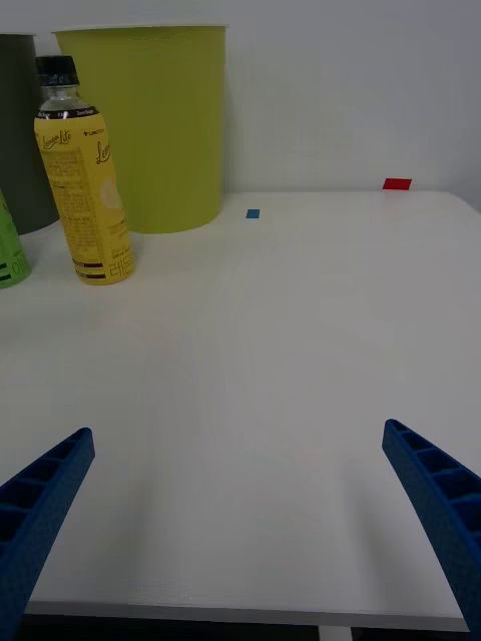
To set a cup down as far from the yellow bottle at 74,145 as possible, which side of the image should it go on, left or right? right
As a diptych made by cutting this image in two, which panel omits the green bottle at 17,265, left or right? right
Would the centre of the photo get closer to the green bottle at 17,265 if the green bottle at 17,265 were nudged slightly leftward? no
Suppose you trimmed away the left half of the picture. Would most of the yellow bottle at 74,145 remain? no
